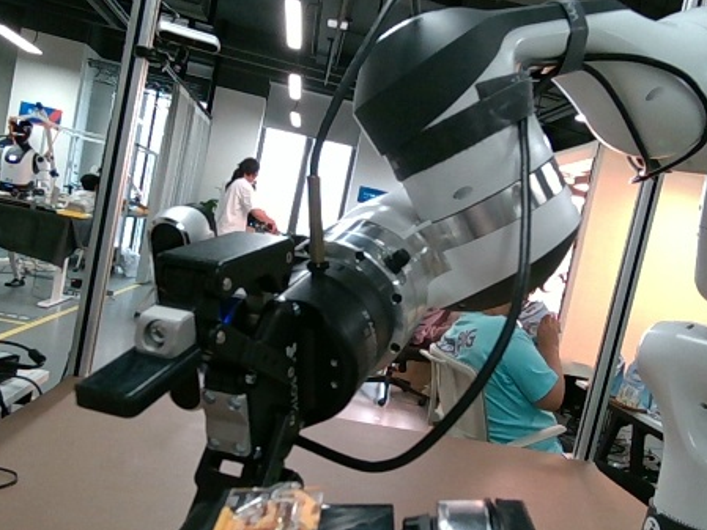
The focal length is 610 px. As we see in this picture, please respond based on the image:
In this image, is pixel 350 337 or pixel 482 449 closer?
pixel 350 337

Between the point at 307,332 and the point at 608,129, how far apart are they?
0.32 metres

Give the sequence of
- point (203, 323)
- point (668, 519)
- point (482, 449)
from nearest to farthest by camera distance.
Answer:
point (203, 323), point (668, 519), point (482, 449)

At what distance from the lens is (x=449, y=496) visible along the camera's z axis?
3.490ft

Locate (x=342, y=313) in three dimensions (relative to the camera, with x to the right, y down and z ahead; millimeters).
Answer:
(-6, 31, 381)

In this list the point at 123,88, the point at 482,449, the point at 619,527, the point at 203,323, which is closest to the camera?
the point at 203,323

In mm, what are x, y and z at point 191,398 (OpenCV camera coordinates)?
(-99, 83, 379)

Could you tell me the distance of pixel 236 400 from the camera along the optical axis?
36.8cm

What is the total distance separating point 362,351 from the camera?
382 millimetres

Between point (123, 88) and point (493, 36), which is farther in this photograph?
point (123, 88)

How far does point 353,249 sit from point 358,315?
0.05 meters

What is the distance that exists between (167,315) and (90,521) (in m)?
0.57

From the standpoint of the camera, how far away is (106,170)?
1292 millimetres

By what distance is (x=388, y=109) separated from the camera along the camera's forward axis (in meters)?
0.39

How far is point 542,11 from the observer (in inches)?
16.48

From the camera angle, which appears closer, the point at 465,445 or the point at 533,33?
the point at 533,33

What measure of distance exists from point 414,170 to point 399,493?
0.79 meters

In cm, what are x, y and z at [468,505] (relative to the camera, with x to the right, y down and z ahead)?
(2.6, 5.5, 13.5)

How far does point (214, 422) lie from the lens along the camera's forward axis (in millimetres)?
380

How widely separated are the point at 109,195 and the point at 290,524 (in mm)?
1268

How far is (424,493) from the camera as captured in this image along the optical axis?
1060mm

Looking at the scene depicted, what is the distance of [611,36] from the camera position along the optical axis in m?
0.45

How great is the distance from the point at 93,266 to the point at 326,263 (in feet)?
3.40
